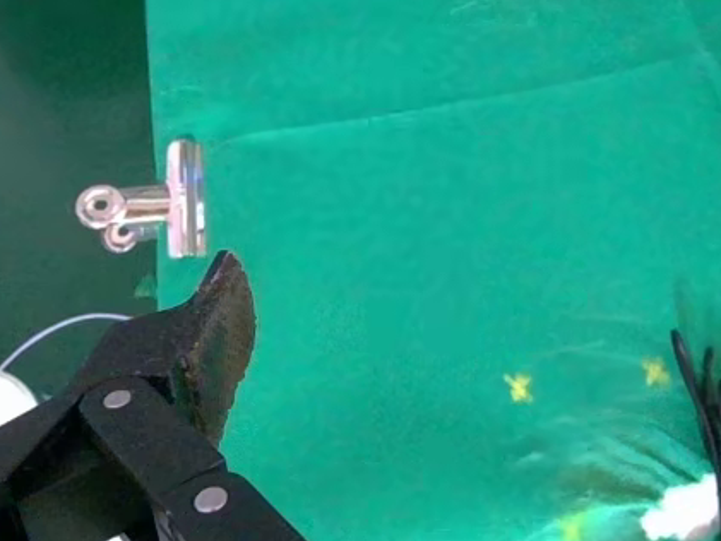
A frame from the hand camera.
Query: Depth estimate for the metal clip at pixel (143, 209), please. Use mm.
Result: Approximately 389 mm
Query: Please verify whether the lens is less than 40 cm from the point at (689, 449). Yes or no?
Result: Yes
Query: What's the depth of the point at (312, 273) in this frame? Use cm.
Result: Approximately 39.3 cm
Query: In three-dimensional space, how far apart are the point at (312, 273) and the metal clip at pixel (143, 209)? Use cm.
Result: Approximately 9.1 cm
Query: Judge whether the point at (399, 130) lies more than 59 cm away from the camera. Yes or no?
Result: No
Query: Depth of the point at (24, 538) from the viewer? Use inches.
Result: Approximately 3.9 in
